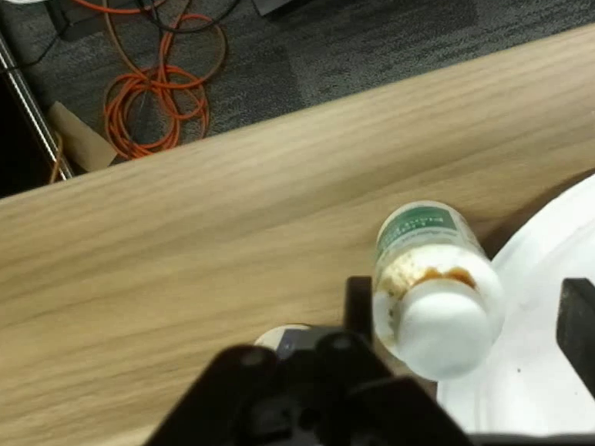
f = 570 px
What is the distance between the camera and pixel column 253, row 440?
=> Looks like 11.0 centimetres.
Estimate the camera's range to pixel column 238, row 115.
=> Looks like 136.6 centimetres.
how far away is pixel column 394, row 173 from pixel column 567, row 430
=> 14.5 centimetres
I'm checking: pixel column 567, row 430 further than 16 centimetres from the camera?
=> yes
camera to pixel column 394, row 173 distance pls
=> It's 23.8 centimetres away.
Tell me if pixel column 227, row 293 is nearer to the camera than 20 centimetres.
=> no
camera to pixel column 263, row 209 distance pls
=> Estimated at 25.0 centimetres.
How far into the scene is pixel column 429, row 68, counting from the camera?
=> 127.3 centimetres.
